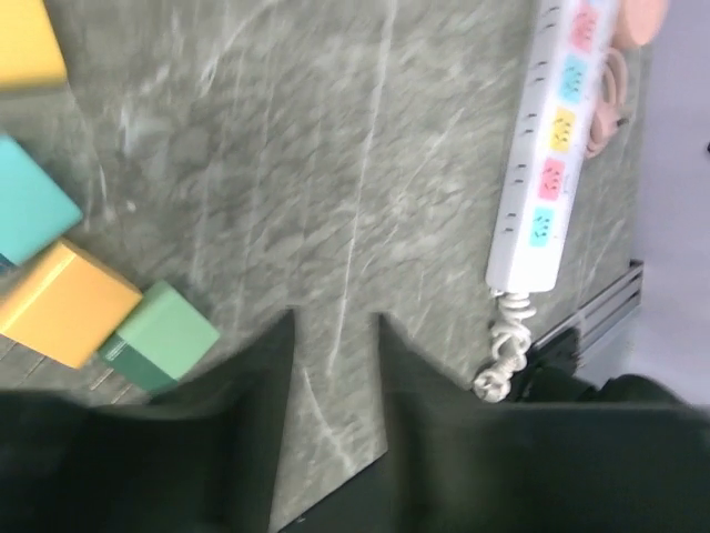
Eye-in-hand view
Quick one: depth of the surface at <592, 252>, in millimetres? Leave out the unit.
530
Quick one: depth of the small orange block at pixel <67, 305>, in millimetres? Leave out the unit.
182
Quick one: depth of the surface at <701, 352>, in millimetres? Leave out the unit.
614
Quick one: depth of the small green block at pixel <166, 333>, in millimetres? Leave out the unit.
211
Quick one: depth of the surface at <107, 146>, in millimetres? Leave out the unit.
200
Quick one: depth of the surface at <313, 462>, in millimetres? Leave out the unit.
326
